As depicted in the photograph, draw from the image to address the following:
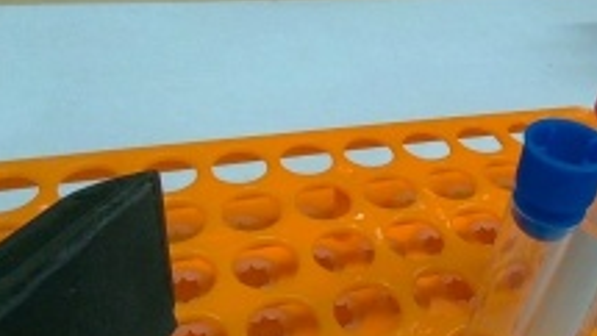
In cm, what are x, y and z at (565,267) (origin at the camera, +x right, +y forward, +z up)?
(6.0, 12.9, -2.3)

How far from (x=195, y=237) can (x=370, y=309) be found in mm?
54

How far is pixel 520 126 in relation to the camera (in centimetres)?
23.4

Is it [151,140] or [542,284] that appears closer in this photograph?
[542,284]

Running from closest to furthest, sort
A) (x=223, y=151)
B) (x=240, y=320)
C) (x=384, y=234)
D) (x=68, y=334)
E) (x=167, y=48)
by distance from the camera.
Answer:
(x=68, y=334) → (x=240, y=320) → (x=384, y=234) → (x=223, y=151) → (x=167, y=48)

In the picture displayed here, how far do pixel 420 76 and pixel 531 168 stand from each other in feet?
0.858

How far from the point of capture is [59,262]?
0.226ft

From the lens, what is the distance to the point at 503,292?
0.404 ft

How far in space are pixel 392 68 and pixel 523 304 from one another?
0.255 meters

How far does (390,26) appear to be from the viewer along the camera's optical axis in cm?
40.7

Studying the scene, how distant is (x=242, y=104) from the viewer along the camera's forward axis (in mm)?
324

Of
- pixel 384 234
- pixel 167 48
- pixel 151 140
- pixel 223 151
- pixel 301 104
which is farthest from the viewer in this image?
pixel 167 48

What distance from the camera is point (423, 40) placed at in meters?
0.395

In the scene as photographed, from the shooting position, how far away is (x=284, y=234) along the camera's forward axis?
181 mm

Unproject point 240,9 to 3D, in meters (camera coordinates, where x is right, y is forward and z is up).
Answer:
(-0.037, 0.414, 0.105)

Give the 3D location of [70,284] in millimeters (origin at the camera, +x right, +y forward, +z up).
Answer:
(-24, 70, -13)

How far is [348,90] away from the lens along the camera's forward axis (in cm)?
34.0

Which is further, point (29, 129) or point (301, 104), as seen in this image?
point (301, 104)

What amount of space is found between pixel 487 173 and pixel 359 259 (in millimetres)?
64

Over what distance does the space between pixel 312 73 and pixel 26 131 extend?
14.6cm

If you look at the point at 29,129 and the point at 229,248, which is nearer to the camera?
the point at 229,248

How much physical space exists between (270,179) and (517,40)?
275 mm

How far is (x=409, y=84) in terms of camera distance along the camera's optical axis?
34.9cm
